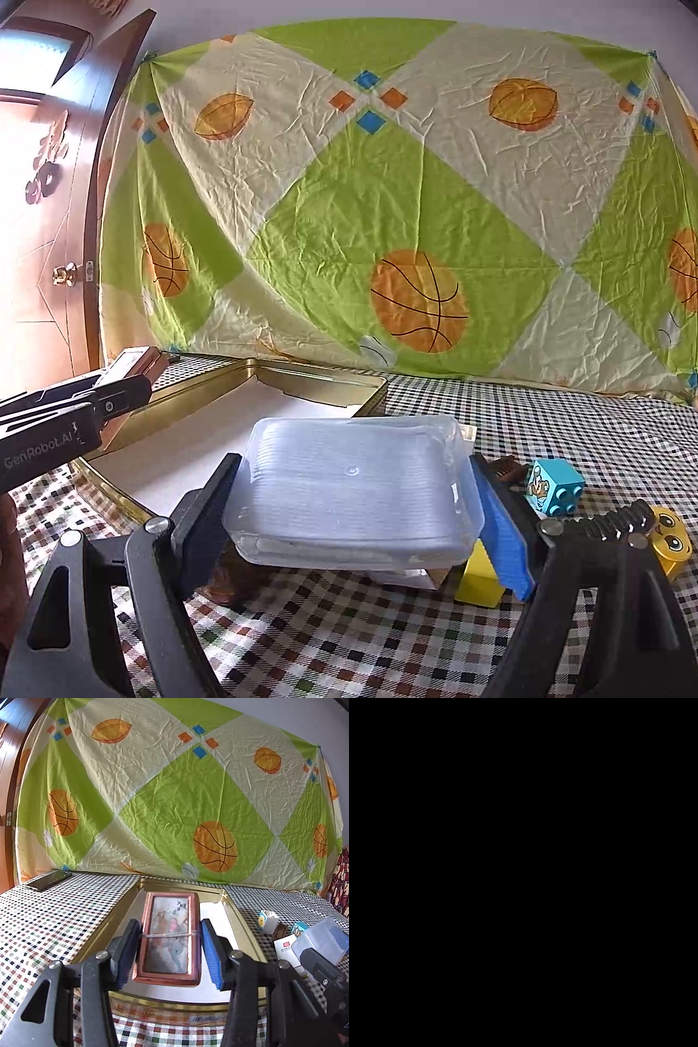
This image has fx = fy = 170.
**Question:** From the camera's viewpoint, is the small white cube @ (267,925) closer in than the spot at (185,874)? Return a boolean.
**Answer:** True

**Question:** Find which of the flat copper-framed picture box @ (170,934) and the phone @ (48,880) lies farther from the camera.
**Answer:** the phone

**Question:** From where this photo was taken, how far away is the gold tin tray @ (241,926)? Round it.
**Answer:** The gold tin tray @ (241,926) sits about 23 cm away.

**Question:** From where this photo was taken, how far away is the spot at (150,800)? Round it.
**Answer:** About 45 cm from the camera.

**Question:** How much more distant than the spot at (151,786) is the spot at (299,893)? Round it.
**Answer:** Around 12 cm deeper.

